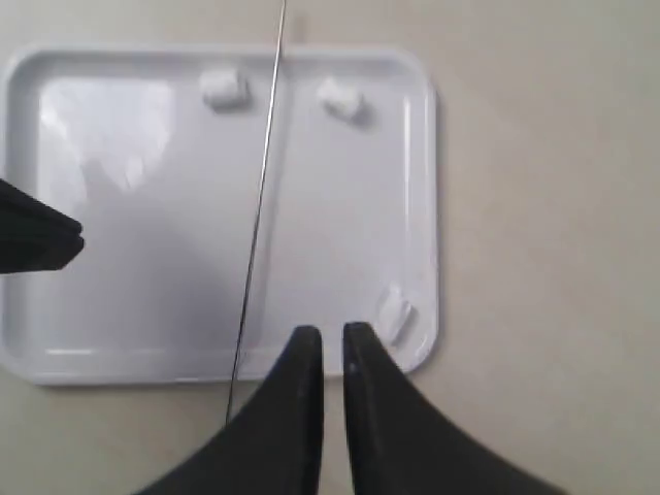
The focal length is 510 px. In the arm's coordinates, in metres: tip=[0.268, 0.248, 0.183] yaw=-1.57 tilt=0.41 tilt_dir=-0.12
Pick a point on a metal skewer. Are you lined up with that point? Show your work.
Metal skewer: pixel (266, 146)
Where the gripper would land: (308, 294)
Offset right in the picture: about -0.029 m
Offset up in the picture: about 0.094 m
Picture right, in the arm's axes = (cos(yaw), sin(yaw)) = (cos(-1.57), sin(-1.57)) = (0.001, -1.000)
Picture up, in the arm's axes = (-sin(yaw), cos(yaw)) = (1.000, 0.001)
Move = offset right * picture right + offset up * picture up = -0.029 * (0.001, -1.000) + 0.094 * (1.000, 0.001) = (0.094, 0.029) m
New position = tip + move = (0.268, 0.248) + (0.094, 0.029) = (0.362, 0.277) m
Distance to move = sqrt(0.094^2 + 0.029^2) = 0.098 m
Lined up (within 0.02 m)? 0.098 >= 0.02, so no
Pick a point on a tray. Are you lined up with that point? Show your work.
Tray: pixel (113, 139)
Where the gripper would land: (308, 294)
Offset right in the picture: about -0.124 m
Offset up in the picture: about 0.096 m
Picture right, in the arm's axes = (cos(yaw), sin(yaw)) = (cos(-1.57), sin(-1.57)) = (0.001, -1.000)
Picture up, in the arm's axes = (-sin(yaw), cos(yaw)) = (1.000, 0.001)
Move = offset right * picture right + offset up * picture up = -0.124 * (0.001, -1.000) + 0.096 * (1.000, 0.001) = (0.096, 0.124) m
New position = tip + move = (0.268, 0.248) + (0.096, 0.124) = (0.364, 0.372) m
Distance to move = sqrt(0.096^2 + 0.124^2) = 0.157 m
Lined up (within 0.02 m)? 0.157 >= 0.02, so no
